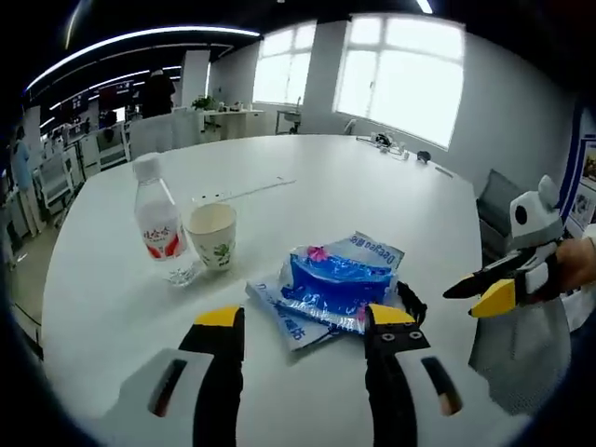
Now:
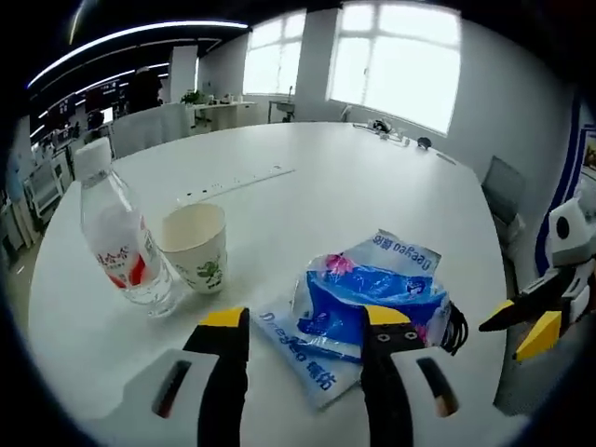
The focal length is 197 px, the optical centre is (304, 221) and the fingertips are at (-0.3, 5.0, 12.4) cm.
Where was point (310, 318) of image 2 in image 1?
[291, 288]
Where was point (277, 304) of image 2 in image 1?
[269, 278]
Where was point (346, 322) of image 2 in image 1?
[319, 294]
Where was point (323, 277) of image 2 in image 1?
[304, 261]
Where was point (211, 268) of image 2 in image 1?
[224, 249]
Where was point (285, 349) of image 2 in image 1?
[271, 308]
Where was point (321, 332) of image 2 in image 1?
[298, 299]
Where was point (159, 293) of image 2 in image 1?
[182, 267]
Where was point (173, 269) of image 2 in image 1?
[194, 249]
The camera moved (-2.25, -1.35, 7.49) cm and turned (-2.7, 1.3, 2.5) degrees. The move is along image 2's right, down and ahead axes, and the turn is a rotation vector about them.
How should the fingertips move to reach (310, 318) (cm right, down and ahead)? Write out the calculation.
Same point in image 1: (291, 288)
Lens distortion: too large to triangulate
Estimated depth ≈ 15.6 cm
Right of the camera ≈ 0.5 cm
Down from the camera ≈ 8.4 cm
From the fingertips = (right, down, depth) - fingertips = (0.5, 8.4, 15.6) - (-0.3, 5.0, 12.4) = (0.8, 3.4, 3.2) cm
Would the fingertips close on that exact spot? no
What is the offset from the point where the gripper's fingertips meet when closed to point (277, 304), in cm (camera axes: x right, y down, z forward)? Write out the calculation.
Same point in image 1: (269, 278)
Lens distortion: small
Corrected for the turn = (269, 278) rotated by (2.7, -1.3, -2.5) degrees = (267, 270)
Parallax in y = 270 - 304 = -34 px
Pixels from centre = 270 - 221 = 49 px
Depth = (focal length · move down - pixels from centre · move ahead) / parallax = (197 · (-1.35) - 49 · 7.49) / (-34) = (-265.95 - 367.01) / (-34) = -632.96 / (-34) = 18.6 cm
Right of the camera ≈ -2.7 cm
Down from the camera ≈ 8.4 cm
From the fingertips = (right, down, depth) - fingertips = (-2.7, 8.4, 18.6) - (-0.3, 5.0, 12.4) = (-2.4, 3.4, 6.2) cm
Would the fingertips close on that exact spot? no
